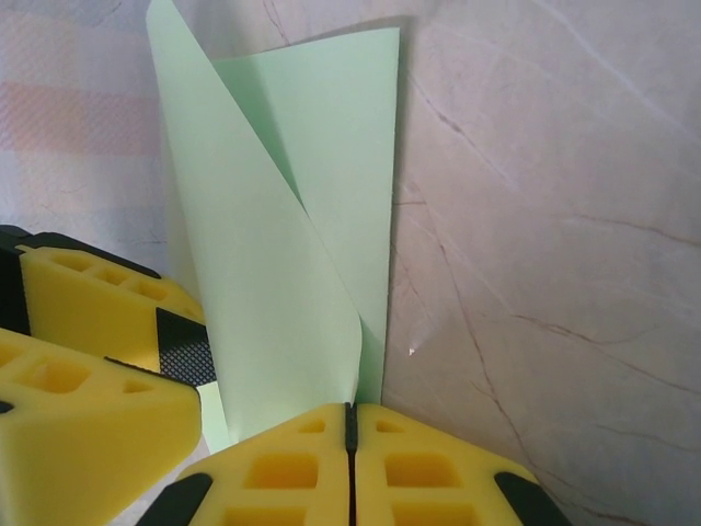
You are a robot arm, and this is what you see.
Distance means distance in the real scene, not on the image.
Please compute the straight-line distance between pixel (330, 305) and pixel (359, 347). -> 0.4 inches
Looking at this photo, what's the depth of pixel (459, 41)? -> 2.6 inches
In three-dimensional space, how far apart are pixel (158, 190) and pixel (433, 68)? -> 4.2 inches
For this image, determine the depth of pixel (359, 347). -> 3.5 inches
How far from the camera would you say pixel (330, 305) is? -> 3.7 inches
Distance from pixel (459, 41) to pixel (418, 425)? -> 2.6 inches
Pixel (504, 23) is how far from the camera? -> 2.4 inches
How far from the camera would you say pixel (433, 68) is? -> 2.8 inches
